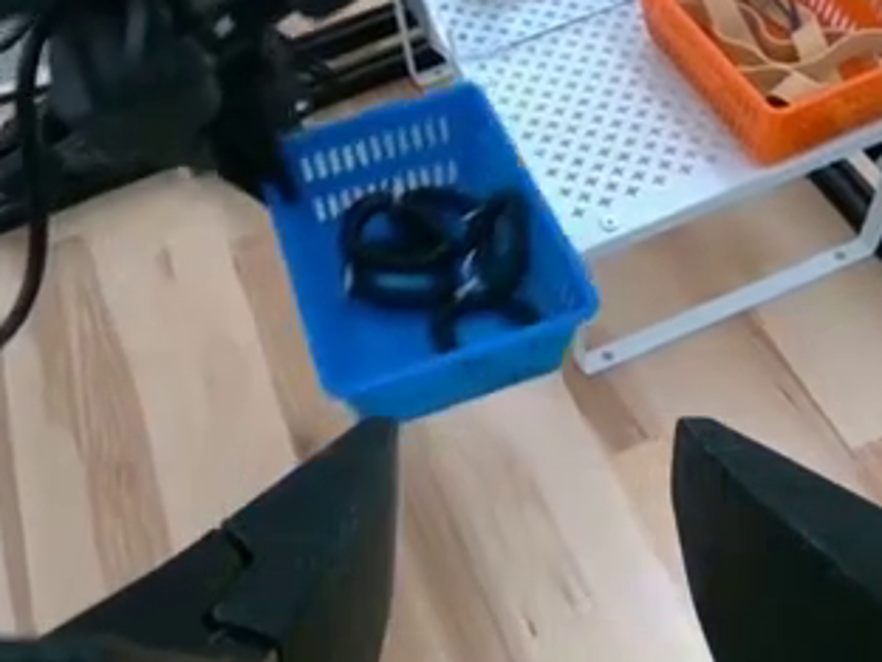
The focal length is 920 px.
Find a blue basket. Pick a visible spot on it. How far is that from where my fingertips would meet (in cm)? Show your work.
Where the fingertips would meet: at (542, 455), depth ≈ 10.9 cm
Blue basket: at (428, 140), depth ≈ 46.6 cm
Forward = object depth - fingertip depth = 46.6 - 10.9 = 35.7 cm
Right of the fingertips ≈ -2.3 cm
Down from the fingertips ≈ -9.9 cm
Straight-line distance = √(forward² + right² + down²) = √(35.7² + (-2.3)² + (-9.9)²) = 37.1 cm
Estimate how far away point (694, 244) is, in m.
0.638
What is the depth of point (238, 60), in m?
0.373
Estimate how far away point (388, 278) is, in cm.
43.6
